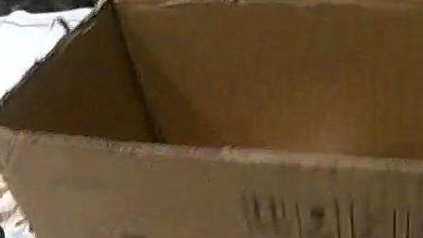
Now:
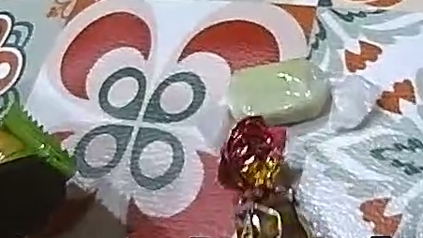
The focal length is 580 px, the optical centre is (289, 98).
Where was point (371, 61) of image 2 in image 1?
out of view
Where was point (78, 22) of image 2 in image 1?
out of view
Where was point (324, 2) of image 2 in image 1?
out of view
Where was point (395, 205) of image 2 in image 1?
out of view
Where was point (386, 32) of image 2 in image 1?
out of view
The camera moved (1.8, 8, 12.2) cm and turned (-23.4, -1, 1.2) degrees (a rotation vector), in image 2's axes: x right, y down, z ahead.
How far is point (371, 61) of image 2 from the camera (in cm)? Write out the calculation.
Match in image 1: out of view, so can't triangulate
Depth: about 17.2 cm
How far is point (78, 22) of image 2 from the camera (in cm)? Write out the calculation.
Match in image 1: out of view, so can't triangulate
Depth: about 20.1 cm
